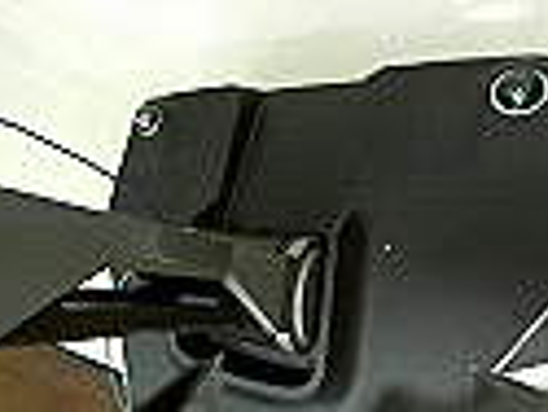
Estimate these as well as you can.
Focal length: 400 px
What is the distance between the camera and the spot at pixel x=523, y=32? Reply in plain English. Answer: Seen from the camera, the spot at pixel x=523, y=32 lies at a depth of 67.6 centimetres.
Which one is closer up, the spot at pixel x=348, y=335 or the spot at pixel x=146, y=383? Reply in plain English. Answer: Comparing how far the spot at pixel x=348, y=335 and the spot at pixel x=146, y=383 are from the camera, the nearer is the spot at pixel x=348, y=335.
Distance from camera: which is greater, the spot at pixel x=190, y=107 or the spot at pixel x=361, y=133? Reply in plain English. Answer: Of the spot at pixel x=190, y=107 and the spot at pixel x=361, y=133, the camera is farther from the spot at pixel x=190, y=107.
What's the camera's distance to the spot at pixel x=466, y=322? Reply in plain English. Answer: Judging by eye, the spot at pixel x=466, y=322 is 38.8 centimetres from the camera.
